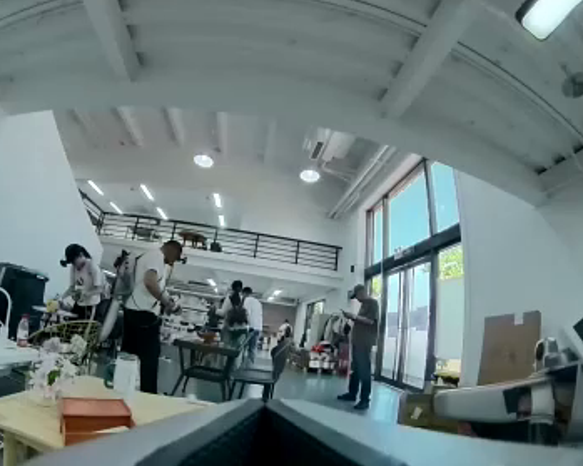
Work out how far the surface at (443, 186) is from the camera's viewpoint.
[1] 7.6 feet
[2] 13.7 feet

2

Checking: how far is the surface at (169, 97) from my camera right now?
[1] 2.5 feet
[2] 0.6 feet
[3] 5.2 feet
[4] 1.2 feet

3

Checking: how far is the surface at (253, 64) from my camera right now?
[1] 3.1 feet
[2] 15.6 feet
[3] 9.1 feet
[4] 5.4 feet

4

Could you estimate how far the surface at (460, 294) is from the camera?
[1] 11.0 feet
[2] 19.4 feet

1

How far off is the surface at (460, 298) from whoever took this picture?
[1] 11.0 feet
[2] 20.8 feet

1

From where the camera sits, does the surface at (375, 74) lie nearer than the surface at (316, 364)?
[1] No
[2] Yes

2

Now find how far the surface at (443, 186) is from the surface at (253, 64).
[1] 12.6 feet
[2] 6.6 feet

1

